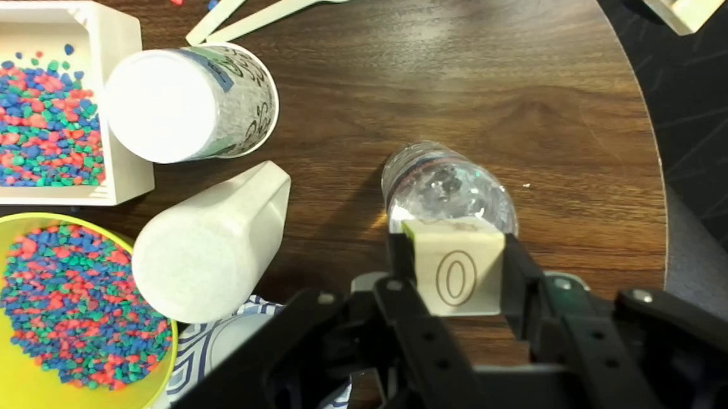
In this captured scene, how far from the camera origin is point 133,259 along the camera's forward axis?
29.4cm

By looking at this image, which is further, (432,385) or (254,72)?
(254,72)

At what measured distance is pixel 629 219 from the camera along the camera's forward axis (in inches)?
15.29

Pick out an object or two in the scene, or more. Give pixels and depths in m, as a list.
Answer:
- smooth wooden block [460, 280]: 0.159 m

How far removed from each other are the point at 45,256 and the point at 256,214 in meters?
0.192

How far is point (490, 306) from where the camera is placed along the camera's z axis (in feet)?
0.526

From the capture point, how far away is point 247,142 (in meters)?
0.346

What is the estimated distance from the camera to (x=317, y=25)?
0.358 m

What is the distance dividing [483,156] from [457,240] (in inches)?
9.34

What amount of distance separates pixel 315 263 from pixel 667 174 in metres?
1.420

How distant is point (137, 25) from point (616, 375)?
0.384 metres

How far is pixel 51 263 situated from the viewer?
0.369 meters

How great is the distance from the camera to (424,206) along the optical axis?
0.222 meters

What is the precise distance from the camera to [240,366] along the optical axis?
0.313 ft

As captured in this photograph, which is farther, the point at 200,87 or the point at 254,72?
the point at 254,72

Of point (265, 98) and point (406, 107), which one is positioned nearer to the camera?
point (265, 98)

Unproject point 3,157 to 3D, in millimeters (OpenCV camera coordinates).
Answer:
(-280, -37, 366)

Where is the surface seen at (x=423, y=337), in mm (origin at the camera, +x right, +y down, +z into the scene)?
(12, 28, 97)
